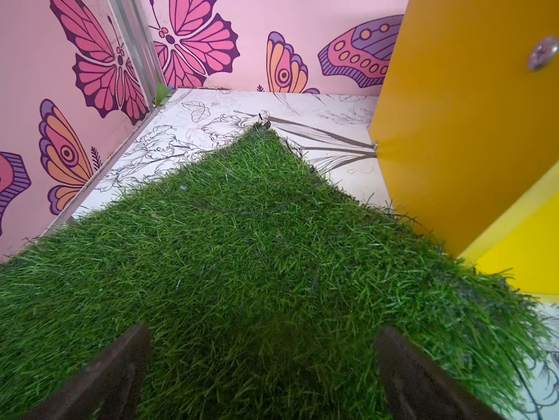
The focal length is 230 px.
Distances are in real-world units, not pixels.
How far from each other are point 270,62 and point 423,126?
0.956ft

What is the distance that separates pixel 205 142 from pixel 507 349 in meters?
0.304

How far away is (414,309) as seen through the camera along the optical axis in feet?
0.447

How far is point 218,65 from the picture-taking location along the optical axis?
39.6 centimetres

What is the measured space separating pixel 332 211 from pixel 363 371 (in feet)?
0.339

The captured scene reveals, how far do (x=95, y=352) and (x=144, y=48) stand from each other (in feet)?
1.407

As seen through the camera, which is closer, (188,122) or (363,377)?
(363,377)

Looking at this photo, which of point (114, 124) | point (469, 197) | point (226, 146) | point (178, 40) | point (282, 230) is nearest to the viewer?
point (469, 197)

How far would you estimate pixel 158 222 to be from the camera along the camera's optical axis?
0.637 feet

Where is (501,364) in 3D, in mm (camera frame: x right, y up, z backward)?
(104, -68, -121)

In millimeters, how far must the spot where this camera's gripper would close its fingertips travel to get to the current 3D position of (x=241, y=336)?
53

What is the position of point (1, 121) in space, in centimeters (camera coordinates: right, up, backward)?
(-27.9, 8.3, -21.1)

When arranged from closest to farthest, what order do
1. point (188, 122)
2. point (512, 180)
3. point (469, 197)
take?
point (512, 180) < point (469, 197) < point (188, 122)

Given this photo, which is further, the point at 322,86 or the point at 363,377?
the point at 322,86

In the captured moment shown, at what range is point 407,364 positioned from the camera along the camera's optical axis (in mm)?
79

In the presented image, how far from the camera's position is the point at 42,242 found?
0.187m

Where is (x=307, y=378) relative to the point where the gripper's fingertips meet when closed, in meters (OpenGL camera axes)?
(0.023, -0.034, -0.033)

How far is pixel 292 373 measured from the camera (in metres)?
0.129

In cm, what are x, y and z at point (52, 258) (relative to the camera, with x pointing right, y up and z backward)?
(-18.1, -3.6, -17.3)

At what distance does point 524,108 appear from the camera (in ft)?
0.360

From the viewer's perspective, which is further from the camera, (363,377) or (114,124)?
(114,124)

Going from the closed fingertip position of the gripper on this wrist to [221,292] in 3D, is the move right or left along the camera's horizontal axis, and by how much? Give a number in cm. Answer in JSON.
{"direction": "left", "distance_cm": 3.1}

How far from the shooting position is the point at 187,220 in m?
0.194

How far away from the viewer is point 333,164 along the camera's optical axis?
27.2cm

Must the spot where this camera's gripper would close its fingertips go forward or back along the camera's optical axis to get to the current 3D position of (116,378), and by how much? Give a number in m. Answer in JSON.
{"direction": "back", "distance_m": 0.023}

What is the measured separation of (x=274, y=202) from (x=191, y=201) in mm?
75

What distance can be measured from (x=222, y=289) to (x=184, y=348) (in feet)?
0.124
